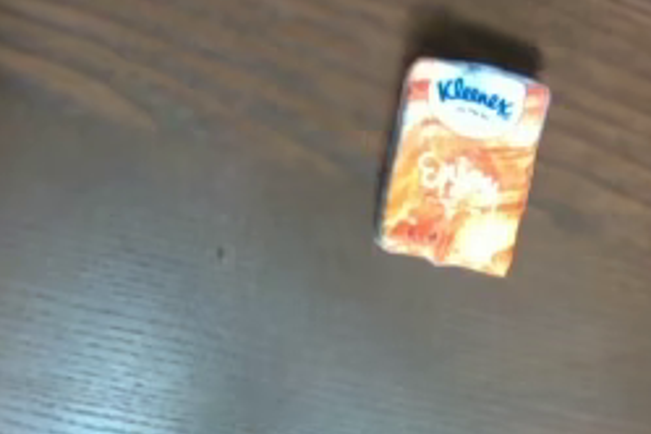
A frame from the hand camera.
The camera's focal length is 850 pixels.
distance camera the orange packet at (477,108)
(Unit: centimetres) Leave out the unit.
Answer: 31.1
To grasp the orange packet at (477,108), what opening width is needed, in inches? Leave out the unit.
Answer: 2.0
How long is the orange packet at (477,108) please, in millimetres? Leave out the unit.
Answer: 74
